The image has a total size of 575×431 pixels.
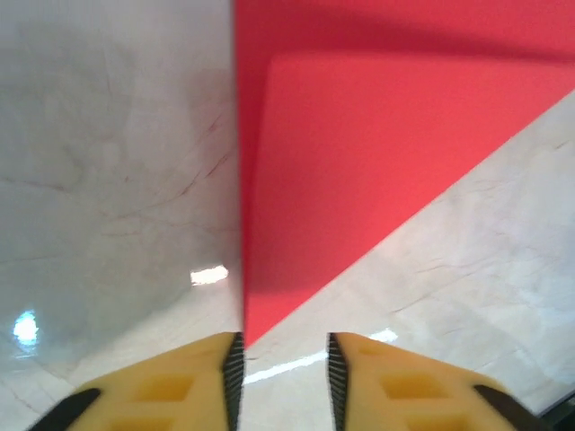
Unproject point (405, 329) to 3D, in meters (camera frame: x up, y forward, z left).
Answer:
(-0.055, 0.170, -0.060)

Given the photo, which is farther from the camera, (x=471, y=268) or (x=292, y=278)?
(x=471, y=268)

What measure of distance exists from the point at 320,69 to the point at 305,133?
0.02m

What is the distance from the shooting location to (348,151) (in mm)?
116

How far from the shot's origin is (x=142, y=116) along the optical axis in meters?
0.09

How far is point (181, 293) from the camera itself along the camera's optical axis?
10.4 centimetres

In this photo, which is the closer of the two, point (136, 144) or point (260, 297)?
point (136, 144)

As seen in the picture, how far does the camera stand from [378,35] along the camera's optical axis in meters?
0.11

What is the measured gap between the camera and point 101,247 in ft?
0.29

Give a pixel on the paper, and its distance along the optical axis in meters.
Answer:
(358, 153), 0.119 meters

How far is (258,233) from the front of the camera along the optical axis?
11.1cm

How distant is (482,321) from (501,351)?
5.2 cm

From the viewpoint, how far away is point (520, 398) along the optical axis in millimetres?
288

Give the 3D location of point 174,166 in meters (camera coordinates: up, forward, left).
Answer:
(0.013, 0.092, 0.028)

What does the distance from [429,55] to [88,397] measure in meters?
0.13

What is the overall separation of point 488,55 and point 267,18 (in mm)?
91

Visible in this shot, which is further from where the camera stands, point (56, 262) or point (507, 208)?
point (507, 208)

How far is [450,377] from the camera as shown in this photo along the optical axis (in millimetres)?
65
